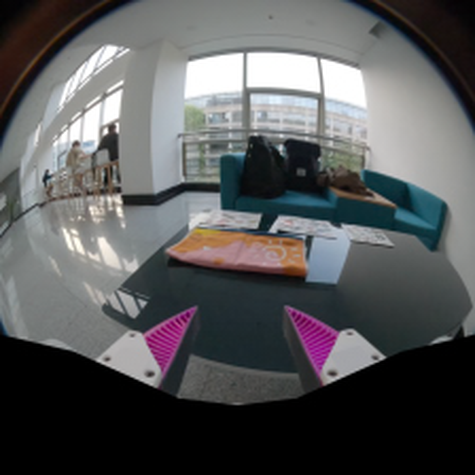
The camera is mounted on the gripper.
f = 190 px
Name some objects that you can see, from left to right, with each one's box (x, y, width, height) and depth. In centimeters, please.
- orange towel: [165, 229, 142, 49], 48.0 cm
- printed paper sheet: [201, 210, 60, 19], 71.2 cm
- black backpack: [242, 136, 44, 63], 100.2 cm
- printed paper sheet: [271, 216, 64, 24], 66.6 cm
- black backpack: [284, 138, 36, 55], 130.5 cm
- brown bag: [327, 165, 46, 30], 99.3 cm
- printed paper sheet: [341, 225, 53, 21], 58.9 cm

